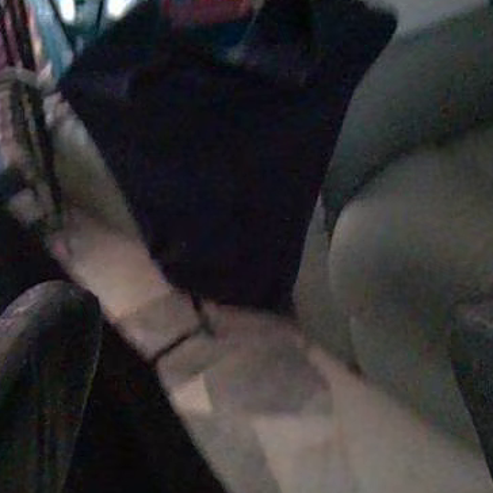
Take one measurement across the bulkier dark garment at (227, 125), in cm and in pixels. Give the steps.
Real size: about 27.3 cm
Opposite edges: (73, 64), (326, 164)
Apparent size = sqrt((326 - 73)^2 + (164 - 64)^2) = 272 px
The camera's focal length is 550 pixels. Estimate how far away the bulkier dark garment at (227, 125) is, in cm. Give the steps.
Distance from the camera = focal length * real size / apparent size = 550 * 27.3 / 272 = 55.2 cm
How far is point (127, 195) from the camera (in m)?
0.612
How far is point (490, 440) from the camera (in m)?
0.086
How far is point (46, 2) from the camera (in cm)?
106.3
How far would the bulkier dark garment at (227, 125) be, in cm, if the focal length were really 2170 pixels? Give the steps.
Distance from the camera = focal length * real size / apparent size = 2170 * 27.3 / 272 = 217.8 cm
